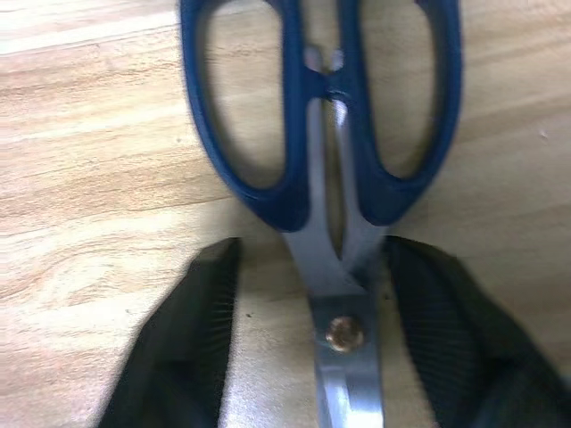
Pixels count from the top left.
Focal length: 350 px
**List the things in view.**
Scissors, wood-grain surface, two gripper fingers

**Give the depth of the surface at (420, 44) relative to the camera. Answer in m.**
0.10m

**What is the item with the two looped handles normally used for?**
Cutting things such as paper

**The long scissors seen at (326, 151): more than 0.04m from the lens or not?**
yes

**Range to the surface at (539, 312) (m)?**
0.10m

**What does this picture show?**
A pair of scissors with dark blue handles lies on a light wood-grain surface between two dark gripper fingers.

